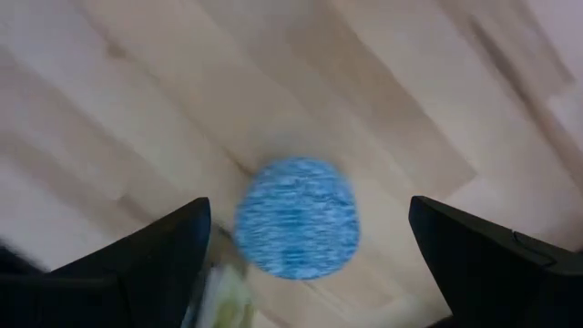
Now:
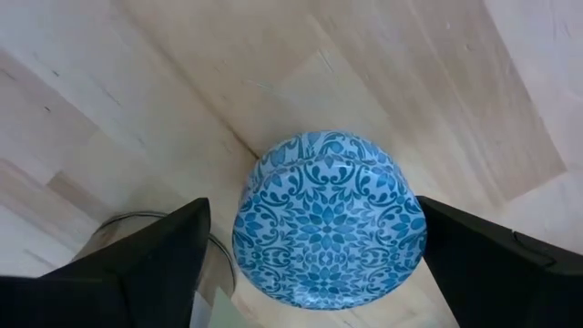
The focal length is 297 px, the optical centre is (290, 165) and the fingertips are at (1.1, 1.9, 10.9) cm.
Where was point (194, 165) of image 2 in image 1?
[208, 182]
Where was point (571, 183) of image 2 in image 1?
[485, 184]
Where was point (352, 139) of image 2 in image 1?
[308, 162]
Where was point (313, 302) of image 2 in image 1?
[289, 271]
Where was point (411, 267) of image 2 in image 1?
[352, 245]
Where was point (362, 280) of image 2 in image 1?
[319, 254]
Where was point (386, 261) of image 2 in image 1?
[333, 239]
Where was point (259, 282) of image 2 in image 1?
[251, 258]
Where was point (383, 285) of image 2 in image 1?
[336, 258]
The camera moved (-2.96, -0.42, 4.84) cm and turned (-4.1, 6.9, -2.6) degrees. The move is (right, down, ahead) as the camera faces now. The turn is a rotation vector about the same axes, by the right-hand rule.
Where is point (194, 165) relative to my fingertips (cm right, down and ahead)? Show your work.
Match in image 1: (208, 182)
Lens distortion: small
Without the rotation = (208, 182) rotated by (4.1, -6.9, 2.6) degrees = (168, 156)
Parallax in x = 168 - 194 = -26 px
Pixels from centre = 168 - 290 = -122 px
Depth = (focal length · move right - pixels from centre · move ahead) / parallax = (297 · (-2.96) - (-122) · 4.84) / (-26) = (-879.12 - (-590.48)) / (-26) = -288.64 / (-26) = 11.1 cm
Right of the camera = (x - centre x) · depth / focal length = (194 - 290) · 11.1 / 297 = -3.6 cm
Down from the camera = (y - centre y) · depth / focal length = (165 - 165) · 11.1 / 297 = 0.0 cm
From the fingertips = (right, down, depth) - fingertips = (-3.6, 0.0, 11.1) - (1.1, 1.9, 10.9) = (-4.7, -1.9, 0.2) cm
Between the fingers? maybe
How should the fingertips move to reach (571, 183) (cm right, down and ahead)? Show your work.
Match in image 1: (485, 184)
Lens distortion: small
Without the rotation = (485, 184) rotated by (4.1, -6.9, 2.6) degrees = (436, 170)
Parallax in x = 436 - 571 = -135 px
Pixels from centre = 436 - 290 = 146 px
Depth = (focal length · move right - pixels from centre · move ahead) / parallax = (297 · (-2.96) - 146 · 4.84) / (-135) = (-879.12 - 706.64) / (-135) = -1585.76 / (-135) = 11.7 cm
Right of the camera = (x - centre x) · depth / focal length = (571 - 290) · 11.7 / 297 = 11.1 cm
Down from the camera = (y - centre y) · depth / focal length = (183 - 165) · 11.7 / 297 = 0.7 cm
From the fingertips = (right, down, depth) - fingertips = (11.1, 0.7, 11.7) - (1.1, 1.9, 10.9) = (10.0, -1.2, 0.8) cm
Between the fingers? no
